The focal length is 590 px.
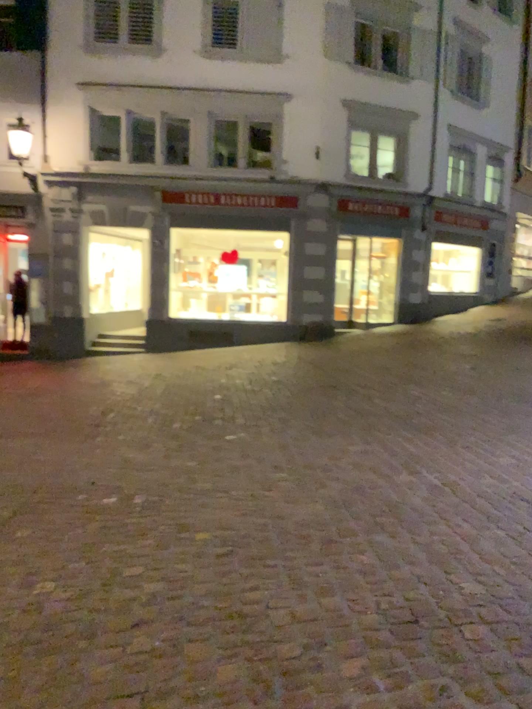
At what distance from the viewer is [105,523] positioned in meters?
3.33

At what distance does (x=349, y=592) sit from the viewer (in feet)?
7.72

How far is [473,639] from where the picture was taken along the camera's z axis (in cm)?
199

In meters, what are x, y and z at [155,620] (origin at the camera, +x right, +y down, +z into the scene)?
(-0.42, 1.05, 2.28)

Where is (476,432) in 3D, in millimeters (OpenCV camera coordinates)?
(1611, 650, 4512)

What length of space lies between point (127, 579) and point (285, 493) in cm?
122

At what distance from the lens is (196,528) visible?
3146 millimetres

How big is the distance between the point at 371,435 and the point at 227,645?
2.83m

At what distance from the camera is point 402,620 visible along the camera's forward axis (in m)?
2.13

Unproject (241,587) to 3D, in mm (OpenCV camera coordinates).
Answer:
(-99, 1003, 2473)

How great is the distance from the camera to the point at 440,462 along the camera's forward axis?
390 cm

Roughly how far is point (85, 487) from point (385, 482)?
198 centimetres

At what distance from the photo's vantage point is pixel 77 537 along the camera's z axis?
10.4 feet

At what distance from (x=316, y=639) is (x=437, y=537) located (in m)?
0.98

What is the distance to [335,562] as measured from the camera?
103 inches

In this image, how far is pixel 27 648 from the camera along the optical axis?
2178 mm
